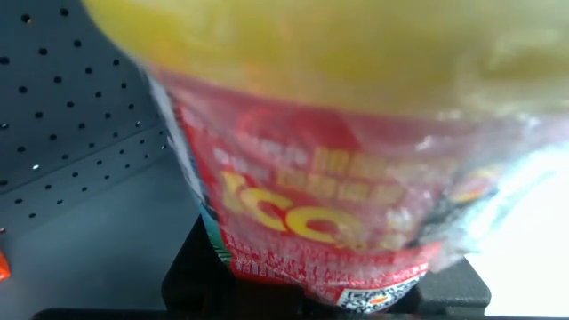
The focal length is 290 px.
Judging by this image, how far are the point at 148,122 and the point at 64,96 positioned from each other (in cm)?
9.0

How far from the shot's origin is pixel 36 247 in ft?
0.982

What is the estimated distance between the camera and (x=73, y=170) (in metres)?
0.305

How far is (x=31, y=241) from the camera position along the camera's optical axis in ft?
0.981

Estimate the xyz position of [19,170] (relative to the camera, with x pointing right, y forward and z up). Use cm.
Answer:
(-25.0, 26.8, -0.6)

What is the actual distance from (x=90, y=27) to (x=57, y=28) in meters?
0.025

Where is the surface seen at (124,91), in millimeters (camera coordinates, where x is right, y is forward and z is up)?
(-174, 310, 78)

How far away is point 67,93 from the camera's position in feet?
0.888

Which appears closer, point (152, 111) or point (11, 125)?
point (11, 125)

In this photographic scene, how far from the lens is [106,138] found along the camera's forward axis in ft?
1.039

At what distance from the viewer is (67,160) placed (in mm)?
296

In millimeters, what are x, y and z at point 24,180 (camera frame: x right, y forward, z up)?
(-252, 276, -16)

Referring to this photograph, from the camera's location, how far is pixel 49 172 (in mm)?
289

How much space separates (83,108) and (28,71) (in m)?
0.052

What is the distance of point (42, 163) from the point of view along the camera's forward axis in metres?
0.280

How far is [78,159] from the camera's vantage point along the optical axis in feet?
0.999

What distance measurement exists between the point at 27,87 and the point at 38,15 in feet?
0.203

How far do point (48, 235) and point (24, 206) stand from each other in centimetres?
4.3

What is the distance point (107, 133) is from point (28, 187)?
87 mm
